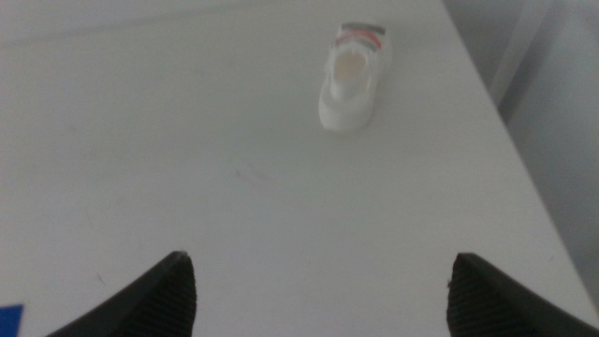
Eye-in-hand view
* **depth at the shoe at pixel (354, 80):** 14 inches
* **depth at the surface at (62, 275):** 13 inches
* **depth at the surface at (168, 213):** 14 inches
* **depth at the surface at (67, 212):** 14 inches
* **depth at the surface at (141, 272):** 13 inches
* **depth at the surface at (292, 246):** 13 inches
